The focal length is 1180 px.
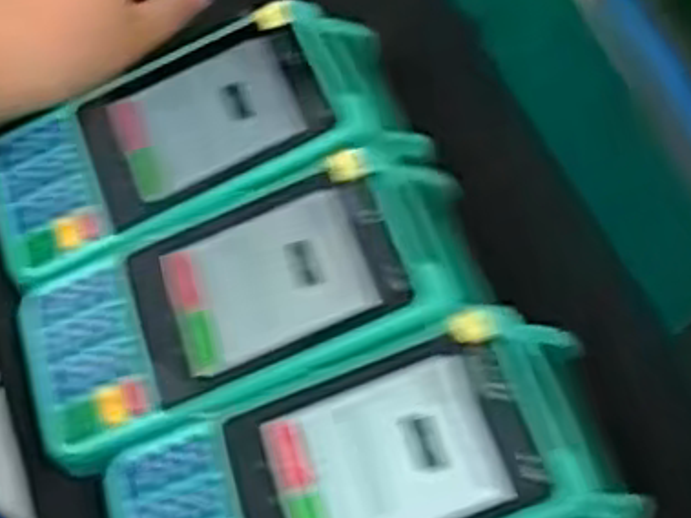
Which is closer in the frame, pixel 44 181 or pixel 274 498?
pixel 274 498

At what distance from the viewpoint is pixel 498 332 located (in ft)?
1.320

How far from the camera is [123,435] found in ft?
1.348

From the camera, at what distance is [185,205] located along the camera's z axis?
447 mm

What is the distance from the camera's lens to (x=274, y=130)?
458mm

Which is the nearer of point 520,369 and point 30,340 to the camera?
point 520,369

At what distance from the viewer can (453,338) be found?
403mm

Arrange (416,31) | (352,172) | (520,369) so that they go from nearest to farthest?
(520,369), (352,172), (416,31)

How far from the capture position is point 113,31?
1.659 feet

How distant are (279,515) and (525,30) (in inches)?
11.66

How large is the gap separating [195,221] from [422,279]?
0.092m

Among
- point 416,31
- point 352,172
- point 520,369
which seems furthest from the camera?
point 416,31

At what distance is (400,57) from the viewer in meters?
0.532

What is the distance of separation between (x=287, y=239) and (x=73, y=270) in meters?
0.083

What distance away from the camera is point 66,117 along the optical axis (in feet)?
1.572

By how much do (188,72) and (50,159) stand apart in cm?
6.6

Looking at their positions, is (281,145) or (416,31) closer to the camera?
(281,145)

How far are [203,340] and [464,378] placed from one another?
9.5 cm

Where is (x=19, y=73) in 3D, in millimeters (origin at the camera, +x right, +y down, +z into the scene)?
(-136, -77, 487)

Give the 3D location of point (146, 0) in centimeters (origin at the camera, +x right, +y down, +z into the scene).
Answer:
(-8.8, -11.4, 51.5)

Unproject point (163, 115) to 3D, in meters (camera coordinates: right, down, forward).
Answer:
(-0.073, -0.057, 0.468)

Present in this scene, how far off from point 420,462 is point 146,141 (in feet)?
0.564

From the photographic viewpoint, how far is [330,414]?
402 mm
